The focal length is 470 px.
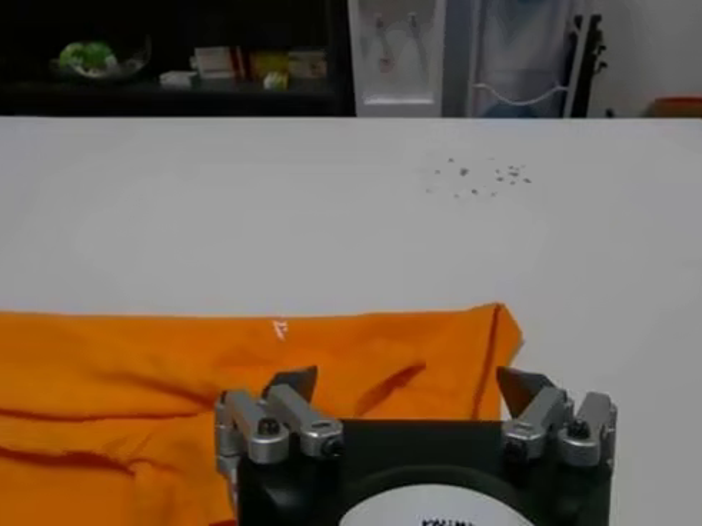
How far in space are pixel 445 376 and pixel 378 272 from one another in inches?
4.76

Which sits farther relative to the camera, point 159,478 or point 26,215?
point 26,215

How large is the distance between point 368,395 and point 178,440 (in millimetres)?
117

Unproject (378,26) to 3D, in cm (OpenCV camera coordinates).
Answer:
(8.7, -74.1, 146.2)

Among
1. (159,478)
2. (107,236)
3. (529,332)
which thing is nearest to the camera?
(159,478)

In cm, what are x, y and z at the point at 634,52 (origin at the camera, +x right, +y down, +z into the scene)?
(106.5, -79.3, 167.5)

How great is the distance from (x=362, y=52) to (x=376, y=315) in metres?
1.380

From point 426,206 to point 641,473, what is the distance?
0.298 m

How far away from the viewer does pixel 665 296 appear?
348mm

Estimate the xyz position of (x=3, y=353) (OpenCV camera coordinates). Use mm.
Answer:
(-255, 67, 362)

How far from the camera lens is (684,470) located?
0.246 metres

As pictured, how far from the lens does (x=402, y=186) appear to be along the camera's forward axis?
1.666 feet

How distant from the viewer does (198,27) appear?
75.04 inches

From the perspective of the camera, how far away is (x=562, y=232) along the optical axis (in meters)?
0.421

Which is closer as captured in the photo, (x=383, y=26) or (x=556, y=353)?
(x=556, y=353)

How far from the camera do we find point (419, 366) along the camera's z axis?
12.49 inches

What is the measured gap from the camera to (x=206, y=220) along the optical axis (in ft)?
1.589

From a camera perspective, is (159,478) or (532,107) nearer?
(159,478)

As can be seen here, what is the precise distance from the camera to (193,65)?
74.17 inches

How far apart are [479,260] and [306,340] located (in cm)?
16.5

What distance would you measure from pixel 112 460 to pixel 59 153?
19.60 inches

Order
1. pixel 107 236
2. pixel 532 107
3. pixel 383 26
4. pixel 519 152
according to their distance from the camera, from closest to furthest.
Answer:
1. pixel 107 236
2. pixel 519 152
3. pixel 383 26
4. pixel 532 107

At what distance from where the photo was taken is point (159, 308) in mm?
390
